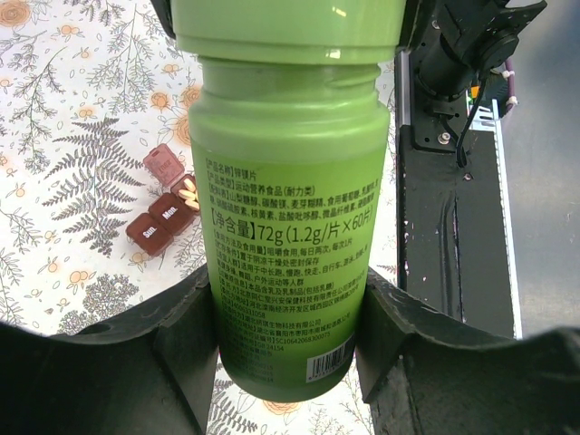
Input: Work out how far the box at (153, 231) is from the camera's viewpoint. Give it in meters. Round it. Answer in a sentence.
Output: The box at (153, 231) appears at a camera distance of 0.34 meters.
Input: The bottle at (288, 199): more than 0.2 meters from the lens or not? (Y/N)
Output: N
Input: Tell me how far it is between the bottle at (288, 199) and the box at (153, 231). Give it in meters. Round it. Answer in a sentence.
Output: Going straight from the bottle at (288, 199) to the box at (153, 231) covers 0.30 meters.
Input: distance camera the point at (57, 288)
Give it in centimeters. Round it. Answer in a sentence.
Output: The point at (57, 288) appears at a camera distance of 34 centimeters.
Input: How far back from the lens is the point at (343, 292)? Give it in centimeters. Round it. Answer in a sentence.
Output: The estimated depth of the point at (343, 292) from the camera is 9 centimeters.
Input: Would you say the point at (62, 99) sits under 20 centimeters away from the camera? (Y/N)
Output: N
